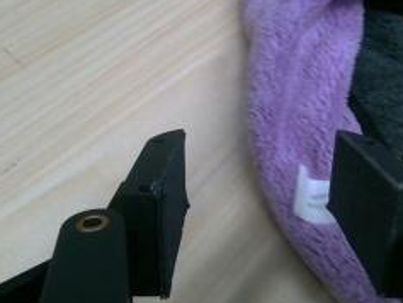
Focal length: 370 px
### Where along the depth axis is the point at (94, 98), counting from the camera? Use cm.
16.6cm.

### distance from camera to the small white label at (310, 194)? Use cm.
12.1cm.

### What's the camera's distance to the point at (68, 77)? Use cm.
17.2cm.

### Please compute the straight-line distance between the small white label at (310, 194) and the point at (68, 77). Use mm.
119mm.

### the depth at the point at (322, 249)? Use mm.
116mm.

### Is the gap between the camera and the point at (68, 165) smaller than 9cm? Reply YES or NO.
NO.

